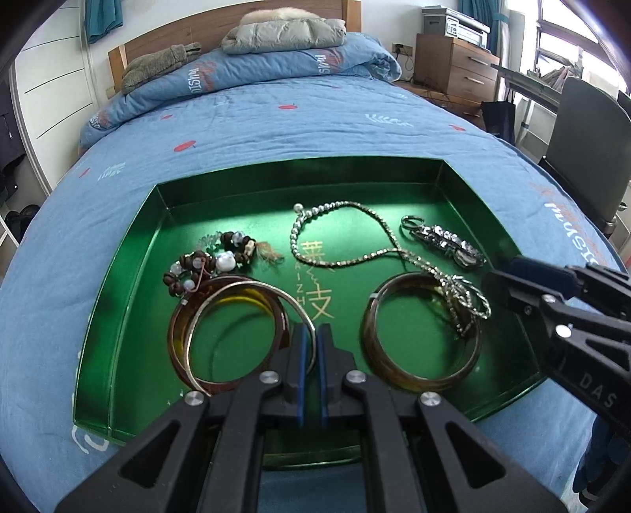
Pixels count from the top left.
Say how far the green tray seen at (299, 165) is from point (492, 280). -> Looks like 17.9 cm.
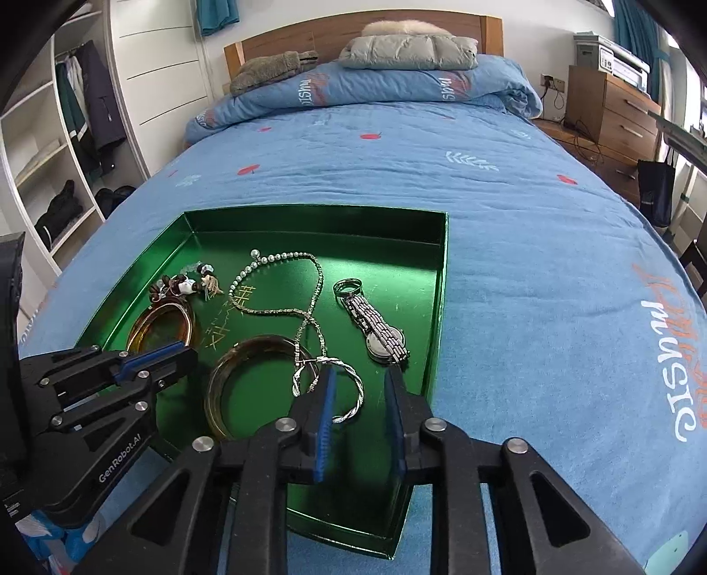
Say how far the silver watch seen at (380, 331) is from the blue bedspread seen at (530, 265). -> Looks like 15.2 cm.
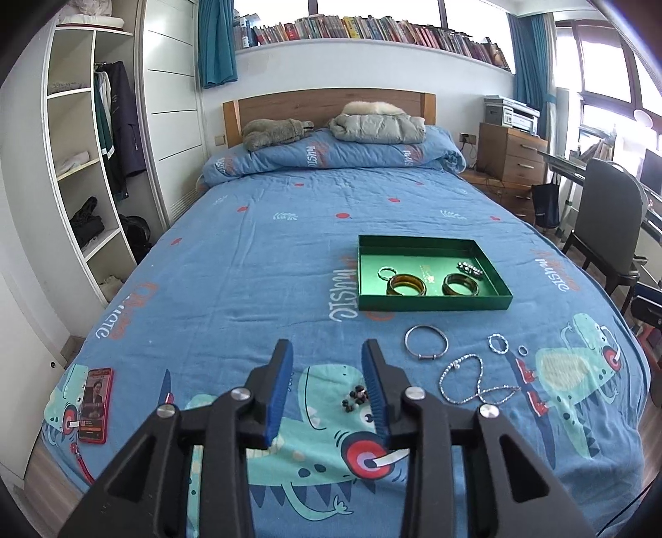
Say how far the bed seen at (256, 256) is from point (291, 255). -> Looks like 8.8 cm.
